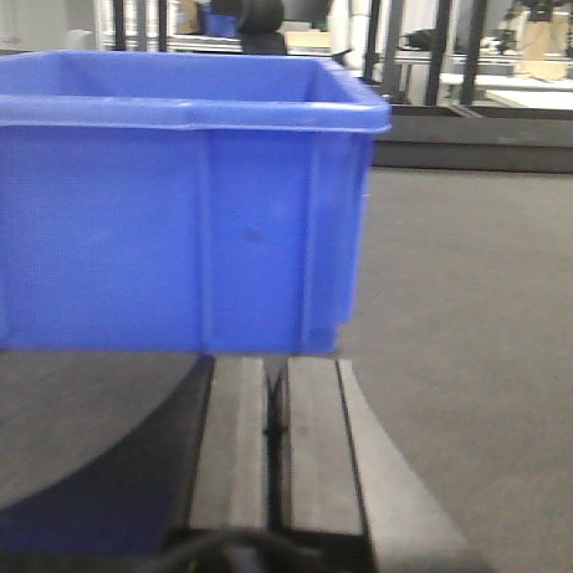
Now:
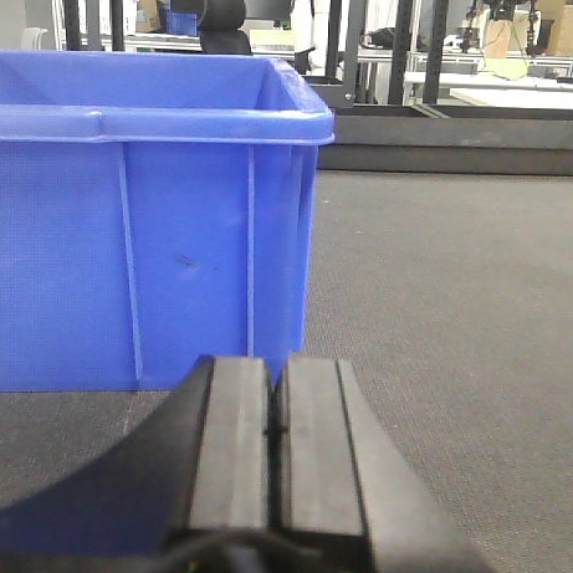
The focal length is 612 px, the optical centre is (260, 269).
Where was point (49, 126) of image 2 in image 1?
[142, 116]
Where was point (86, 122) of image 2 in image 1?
[175, 112]
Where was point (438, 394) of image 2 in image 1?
[474, 364]
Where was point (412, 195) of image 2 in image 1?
[449, 191]
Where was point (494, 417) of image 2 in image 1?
[525, 384]
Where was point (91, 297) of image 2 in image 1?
[167, 267]
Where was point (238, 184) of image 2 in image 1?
[299, 168]
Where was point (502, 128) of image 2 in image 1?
[539, 127]
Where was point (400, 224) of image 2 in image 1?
[438, 217]
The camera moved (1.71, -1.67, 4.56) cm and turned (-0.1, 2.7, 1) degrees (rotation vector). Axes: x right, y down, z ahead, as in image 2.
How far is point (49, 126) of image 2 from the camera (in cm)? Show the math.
Same point in image 1: (142, 116)
Lens distortion: small
Without the rotation = (142, 116) rotated by (0.1, -2.7, -1) degrees = (109, 116)
Disparity in x = 109 − 49 = 60 px
Pixels from centre = 109 − 260 = -151 px
Depth = (focal length × move right − pixels from centre × move ahead) / disparity = (612 × 1.71 − (-151) × 4.56) / 60 = (1046.52 − (-688.56)) / 60 = 1735.08 / 60 = 28.9 cm
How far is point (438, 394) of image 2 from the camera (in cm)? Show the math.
Same point in image 1: (474, 364)
Lens distortion: small
Without the rotation = (474, 364) rotated by (0.1, -2.7, -1) degrees = (444, 358)
Disparity in y = 358 − 394 = -36 px
Pixels from centre = 358 − 269 = 89 px
Depth = (focal length × move down − pixels from centre × move ahead) / disparity = (612 × (-1.67) − 89 × 4.56) / (-36) = (-1022.04 − 405.84) / (-36) = -1427.88 / (-36) = 39.7 cm
